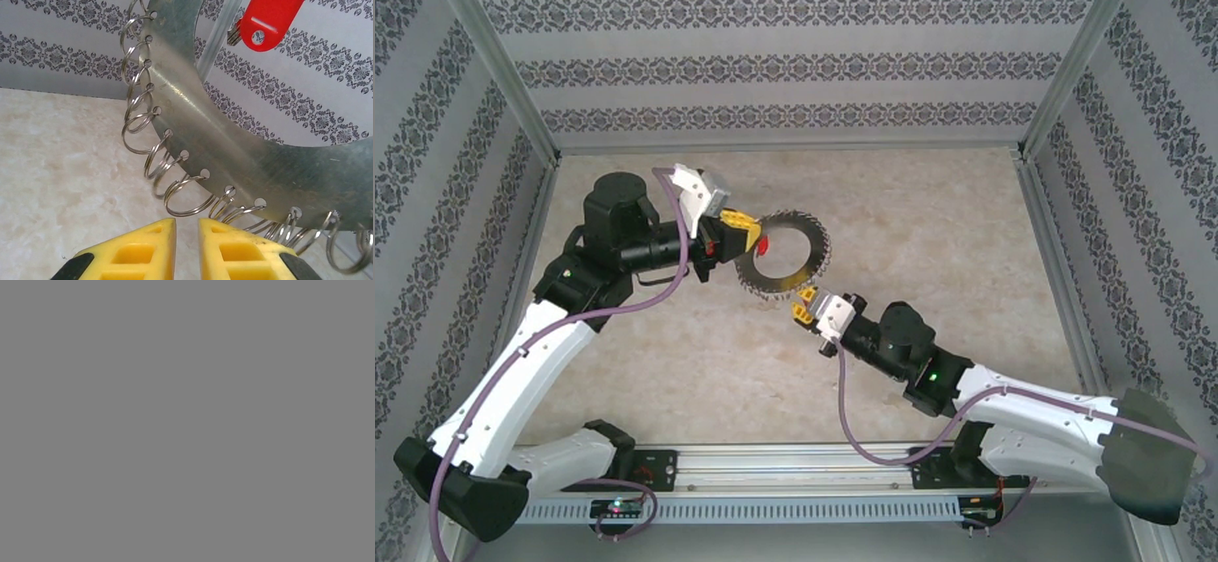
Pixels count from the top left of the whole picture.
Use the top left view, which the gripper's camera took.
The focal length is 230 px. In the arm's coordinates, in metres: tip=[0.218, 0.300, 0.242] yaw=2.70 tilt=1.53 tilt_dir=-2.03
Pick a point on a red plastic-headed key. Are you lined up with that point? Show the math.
Red plastic-headed key: pixel (268, 23)
Where the gripper would land if it went straight down: (188, 229)
Gap right in the image: about 0.008 m
Gap up in the image: about 0.054 m
Image right, in the arm's axes = (cos(yaw), sin(yaw)) = (cos(2.70), sin(2.70)) = (-0.904, 0.427)
Image up, in the arm's axes = (-sin(yaw), cos(yaw)) = (-0.427, -0.904)
Move = gap right * image right + gap up * image up = 0.008 * (-0.904, 0.427) + 0.054 * (-0.427, -0.904) = (-0.030, -0.045) m
New position = tip + move = (0.218, 0.300) + (-0.030, -0.045) = (0.188, 0.255) m
Distance to move = sqrt((-0.030)^2 + (-0.045)^2) = 0.054 m
Lined up (within 0.02 m)? 0.054 >= 0.02, so no
